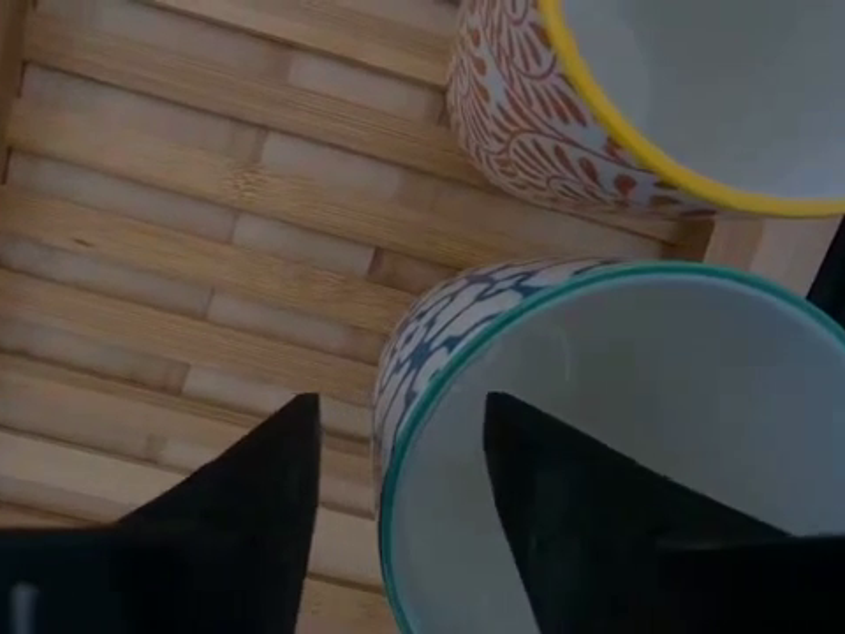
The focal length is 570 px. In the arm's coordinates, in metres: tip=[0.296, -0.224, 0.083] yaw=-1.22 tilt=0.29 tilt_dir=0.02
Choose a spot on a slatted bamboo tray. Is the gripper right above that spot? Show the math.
Slatted bamboo tray: pixel (139, 199)
Where the gripper would land: (410, 421)
Offset right in the picture ≈ -0.074 m
Offset up in the picture ≈ 0.054 m
Picture right, in the arm's axes = (cos(yaw), sin(yaw)) = (cos(-1.22), sin(-1.22)) = (0.344, -0.939)
Picture up, in the arm's axes = (-sin(yaw), cos(yaw)) = (0.939, 0.344)
Move = offset right × picture right + offset up × picture up = -0.074 × (0.344, -0.939) + 0.054 × (0.939, 0.344) = (0.025, 0.088) m
Target = tip + move = (0.296, -0.224) + (0.025, 0.088) = (0.321, -0.136) m
Distance to move = √(0.025² + 0.088²) = 0.091 m
Lined up (within 0.02 m)? 0.091 ≥ 0.02, so no
